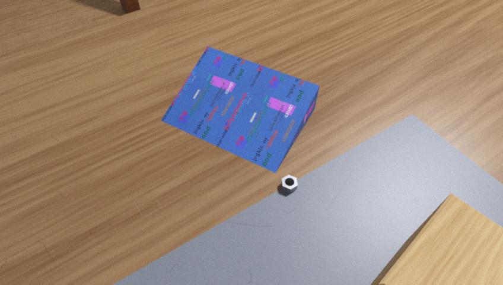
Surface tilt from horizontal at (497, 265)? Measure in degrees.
~0 deg
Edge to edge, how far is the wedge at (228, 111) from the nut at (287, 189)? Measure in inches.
~0.3 inches
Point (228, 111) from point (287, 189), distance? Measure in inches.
~3.0 inches
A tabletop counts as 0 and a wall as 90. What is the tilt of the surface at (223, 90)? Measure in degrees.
~19 deg
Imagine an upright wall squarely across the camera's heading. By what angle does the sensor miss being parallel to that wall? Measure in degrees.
~52 deg
